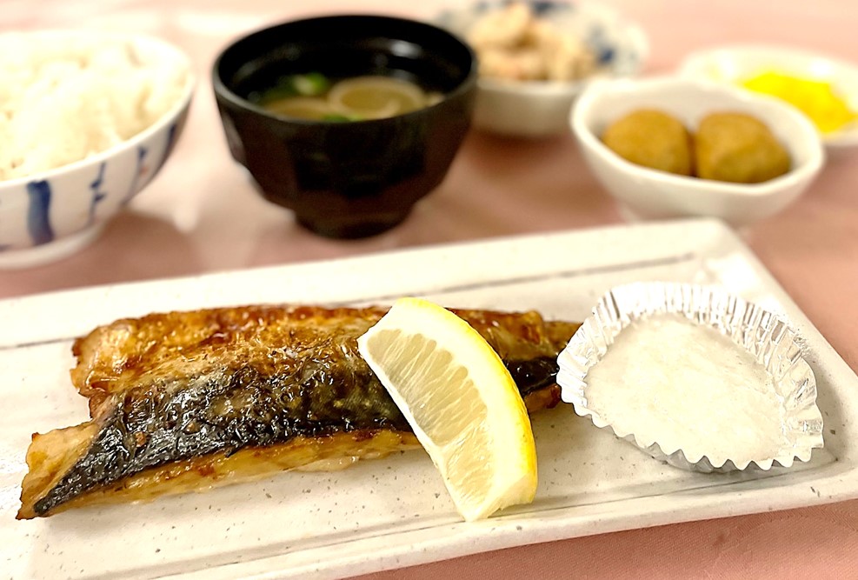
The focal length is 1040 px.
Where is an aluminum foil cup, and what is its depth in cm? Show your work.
Location: (729, 324)
Opposite edges: (581, 327), (815, 400)
Size in the image = sqrt((815 - 581)**2 + (400 - 327)**2) = 245 px
True size ~ 7.7 cm
Depth = focal length * true size / size in the image = 1040 * 7.7 / 245 = 32.7 cm
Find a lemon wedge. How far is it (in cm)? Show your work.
Location: (456, 404)
Opposite edges: (394, 303), (517, 503)
Size in the image = sqrt((517 - 394)**2 + (503 - 303)**2) = 235 px
True size ~ 6.7 cm
Depth = focal length * true size / size in the image = 1040 * 6.7 / 235 = 29.7 cm
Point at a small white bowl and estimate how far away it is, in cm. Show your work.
Location: (692, 190)
Opposite edges: (572, 129), (817, 172)
Size in the image = sqrt((817 - 572)**2 + (172 - 129)**2) = 249 px
True size ~ 9.4 cm
Depth = focal length * true size / size in the image = 1040 * 9.4 / 249 = 39.3 cm
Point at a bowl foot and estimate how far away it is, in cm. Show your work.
Location: (352, 226)
Opposite edges: (302, 226), (402, 222)
Size in the image = sqrt((402 - 302)**2 + (226 - 222)**2) = 100 px
True size ~ 3.8 cm
Depth = focal length * true size / size in the image = 1040 * 3.8 / 100 = 39.5 cm
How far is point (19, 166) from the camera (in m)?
0.351
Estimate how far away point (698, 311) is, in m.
0.338
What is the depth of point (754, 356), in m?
0.326
